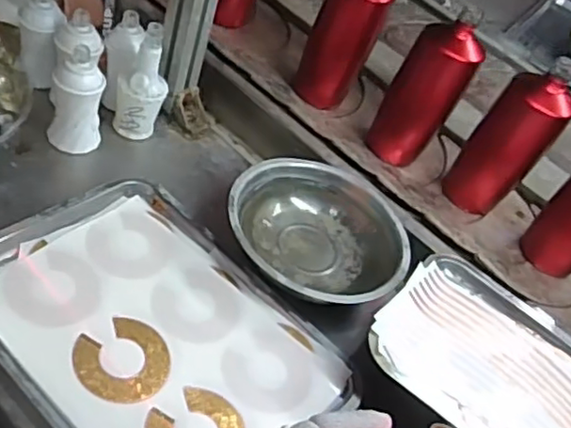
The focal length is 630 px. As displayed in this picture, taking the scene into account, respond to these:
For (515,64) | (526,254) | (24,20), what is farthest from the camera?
(515,64)

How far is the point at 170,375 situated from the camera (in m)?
0.56

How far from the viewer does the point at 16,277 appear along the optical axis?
57.0 centimetres

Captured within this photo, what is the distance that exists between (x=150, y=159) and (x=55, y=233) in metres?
0.18

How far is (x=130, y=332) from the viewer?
22.56 inches

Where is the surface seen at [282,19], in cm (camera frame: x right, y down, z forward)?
(-0.6, -30.8, 102.4)

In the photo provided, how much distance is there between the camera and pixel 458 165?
851mm

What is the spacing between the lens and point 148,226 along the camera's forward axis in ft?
2.20

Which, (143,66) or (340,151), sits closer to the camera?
(143,66)

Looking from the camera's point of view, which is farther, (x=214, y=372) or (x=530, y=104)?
(x=530, y=104)

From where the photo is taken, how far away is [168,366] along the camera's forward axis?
1.856 ft

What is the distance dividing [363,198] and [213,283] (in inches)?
8.77

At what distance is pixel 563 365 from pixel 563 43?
90.0 cm

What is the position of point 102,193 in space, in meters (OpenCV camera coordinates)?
(-0.197, -0.022, 0.667)

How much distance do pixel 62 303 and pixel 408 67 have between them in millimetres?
504

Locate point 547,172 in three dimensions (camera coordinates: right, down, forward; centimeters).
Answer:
(37.9, -5.9, 96.7)

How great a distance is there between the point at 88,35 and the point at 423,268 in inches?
17.91

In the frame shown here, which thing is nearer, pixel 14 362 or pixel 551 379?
pixel 14 362

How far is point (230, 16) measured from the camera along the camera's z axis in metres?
0.96

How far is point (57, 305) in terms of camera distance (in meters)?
0.57

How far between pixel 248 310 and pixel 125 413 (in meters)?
0.17

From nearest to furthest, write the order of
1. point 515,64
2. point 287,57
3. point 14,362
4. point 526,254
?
point 14,362, point 526,254, point 287,57, point 515,64

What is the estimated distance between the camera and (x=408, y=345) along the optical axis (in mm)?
606
